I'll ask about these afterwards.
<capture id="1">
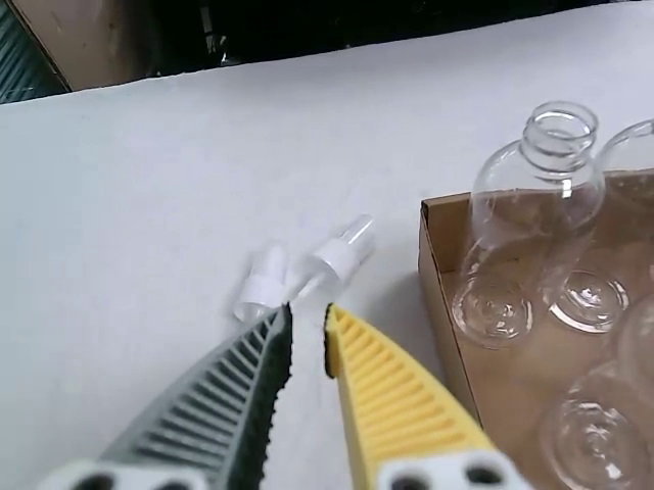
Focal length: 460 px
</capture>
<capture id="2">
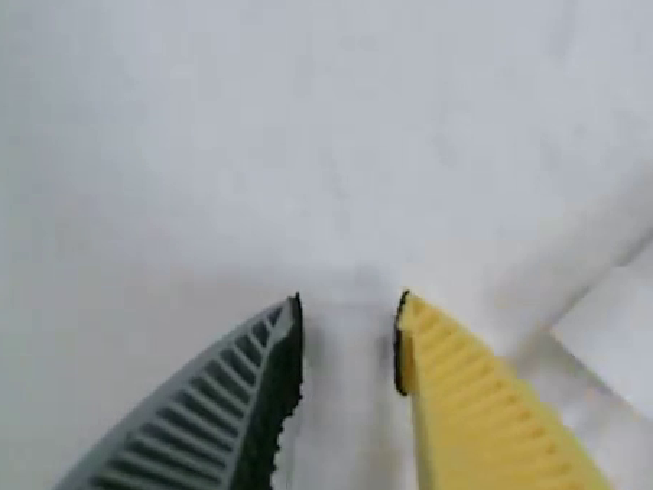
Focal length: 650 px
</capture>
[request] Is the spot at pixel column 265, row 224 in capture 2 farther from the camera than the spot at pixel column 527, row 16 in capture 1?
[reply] No.
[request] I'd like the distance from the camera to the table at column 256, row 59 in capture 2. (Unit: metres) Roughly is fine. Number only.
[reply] 0.15
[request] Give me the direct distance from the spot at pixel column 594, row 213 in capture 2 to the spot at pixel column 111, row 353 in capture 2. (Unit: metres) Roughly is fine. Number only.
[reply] 0.12
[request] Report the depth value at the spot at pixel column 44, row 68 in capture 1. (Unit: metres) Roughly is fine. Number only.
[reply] 0.90
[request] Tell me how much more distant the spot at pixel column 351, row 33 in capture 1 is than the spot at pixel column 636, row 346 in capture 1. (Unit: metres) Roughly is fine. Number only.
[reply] 0.29
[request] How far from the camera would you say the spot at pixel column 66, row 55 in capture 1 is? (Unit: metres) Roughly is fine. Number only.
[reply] 0.93
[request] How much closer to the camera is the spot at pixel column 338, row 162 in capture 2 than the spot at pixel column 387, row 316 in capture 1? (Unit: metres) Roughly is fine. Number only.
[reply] 0.09
